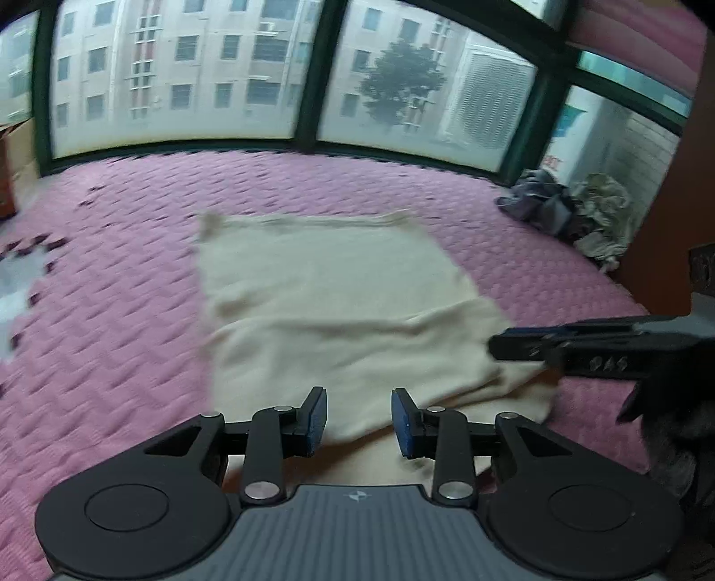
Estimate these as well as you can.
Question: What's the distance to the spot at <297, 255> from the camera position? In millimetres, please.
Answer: About 331 millimetres from the camera.

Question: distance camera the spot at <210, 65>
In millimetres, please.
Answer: The depth is 467 millimetres.

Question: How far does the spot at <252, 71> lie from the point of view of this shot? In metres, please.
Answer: It's 0.510 metres away.

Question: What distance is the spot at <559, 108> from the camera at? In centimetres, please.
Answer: Its depth is about 70.5 centimetres.

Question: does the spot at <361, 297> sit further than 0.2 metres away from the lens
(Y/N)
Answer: Y

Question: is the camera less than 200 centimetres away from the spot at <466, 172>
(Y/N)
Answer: Y

